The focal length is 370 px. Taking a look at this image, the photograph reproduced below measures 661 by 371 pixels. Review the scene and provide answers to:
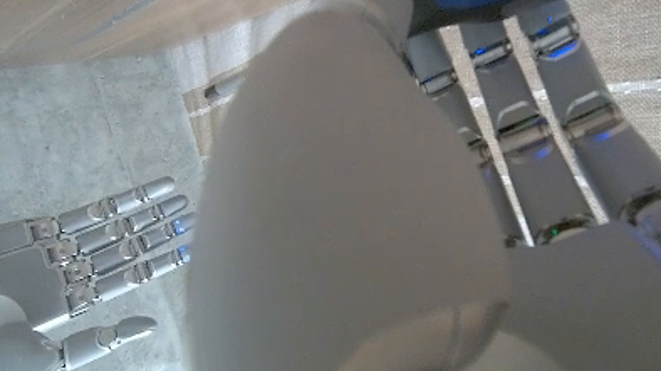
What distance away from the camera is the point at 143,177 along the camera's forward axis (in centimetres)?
96.0

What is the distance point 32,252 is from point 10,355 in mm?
74

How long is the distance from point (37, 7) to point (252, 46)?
0.36 metres

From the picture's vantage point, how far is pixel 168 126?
994 millimetres

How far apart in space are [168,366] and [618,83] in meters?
1.07

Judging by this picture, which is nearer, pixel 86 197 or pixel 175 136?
pixel 86 197

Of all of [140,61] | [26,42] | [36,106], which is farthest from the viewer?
[140,61]

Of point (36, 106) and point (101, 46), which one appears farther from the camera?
point (36, 106)

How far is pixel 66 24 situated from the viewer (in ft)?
1.76

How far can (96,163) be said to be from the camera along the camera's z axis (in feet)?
2.96

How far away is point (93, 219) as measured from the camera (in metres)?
0.37

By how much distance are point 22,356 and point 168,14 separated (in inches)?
17.21

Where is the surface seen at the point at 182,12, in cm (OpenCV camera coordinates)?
(-21.7, -24.0, 58.3)

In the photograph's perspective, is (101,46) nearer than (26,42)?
No

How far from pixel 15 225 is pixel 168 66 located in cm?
71.7

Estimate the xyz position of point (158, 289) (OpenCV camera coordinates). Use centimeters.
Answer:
(-40.2, 22.6, 98.6)

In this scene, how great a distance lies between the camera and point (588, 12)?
37.3 cm

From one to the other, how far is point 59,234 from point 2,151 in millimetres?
593

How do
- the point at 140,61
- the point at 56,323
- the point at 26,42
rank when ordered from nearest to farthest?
the point at 56,323
the point at 26,42
the point at 140,61

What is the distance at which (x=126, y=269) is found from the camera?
375mm

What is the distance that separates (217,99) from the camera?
0.88m

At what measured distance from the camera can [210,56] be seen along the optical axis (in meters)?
0.86

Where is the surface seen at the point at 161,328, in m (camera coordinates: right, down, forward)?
(-0.395, 0.312, 0.992)
